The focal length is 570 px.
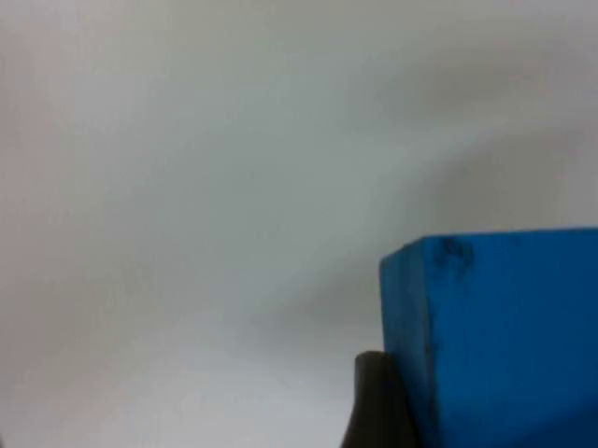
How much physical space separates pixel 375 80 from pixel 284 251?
0.073 meters

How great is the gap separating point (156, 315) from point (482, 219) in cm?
12.6

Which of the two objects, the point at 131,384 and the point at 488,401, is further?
the point at 131,384

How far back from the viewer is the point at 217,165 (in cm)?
21.4

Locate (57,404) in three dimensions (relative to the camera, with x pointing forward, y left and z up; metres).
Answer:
(0.211, 0.088, -0.061)

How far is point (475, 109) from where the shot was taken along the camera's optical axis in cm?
21.3

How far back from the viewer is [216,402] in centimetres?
21.1

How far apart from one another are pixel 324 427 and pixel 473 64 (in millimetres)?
146

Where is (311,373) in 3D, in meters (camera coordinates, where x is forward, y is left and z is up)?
(0.211, -0.005, -0.050)

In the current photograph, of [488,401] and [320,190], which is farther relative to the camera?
[320,190]

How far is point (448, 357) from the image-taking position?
0.078 metres

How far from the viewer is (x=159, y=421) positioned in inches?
8.30

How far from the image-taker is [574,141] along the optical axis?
0.698ft

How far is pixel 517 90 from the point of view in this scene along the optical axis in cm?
21.4

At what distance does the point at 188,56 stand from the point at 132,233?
7.0cm

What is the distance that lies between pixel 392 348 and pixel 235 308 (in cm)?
11.1

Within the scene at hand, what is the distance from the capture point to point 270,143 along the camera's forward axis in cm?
21.4

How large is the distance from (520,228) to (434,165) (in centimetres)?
3.9

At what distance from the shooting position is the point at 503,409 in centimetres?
7.8

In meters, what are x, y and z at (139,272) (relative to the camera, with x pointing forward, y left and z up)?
(0.213, 0.059, -0.012)
